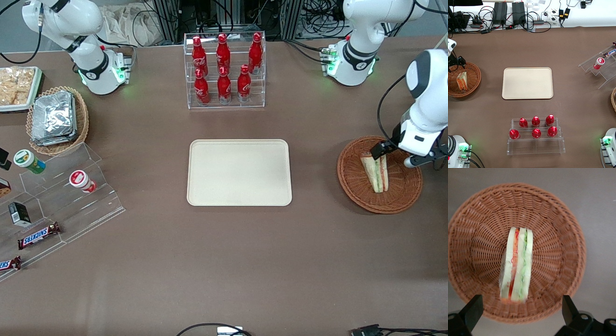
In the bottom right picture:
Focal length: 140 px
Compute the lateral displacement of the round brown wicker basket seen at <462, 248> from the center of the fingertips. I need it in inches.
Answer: 5.8 in left
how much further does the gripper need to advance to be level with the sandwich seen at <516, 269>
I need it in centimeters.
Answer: Approximately 8.1 cm
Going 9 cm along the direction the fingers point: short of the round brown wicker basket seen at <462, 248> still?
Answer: Yes
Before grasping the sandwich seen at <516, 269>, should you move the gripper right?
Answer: No
